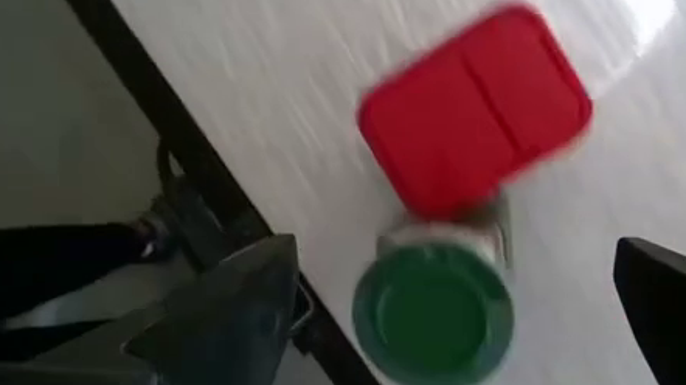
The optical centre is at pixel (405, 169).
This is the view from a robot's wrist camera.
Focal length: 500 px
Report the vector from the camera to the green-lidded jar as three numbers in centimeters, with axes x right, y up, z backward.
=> (0.6, -4.2, -14.6)
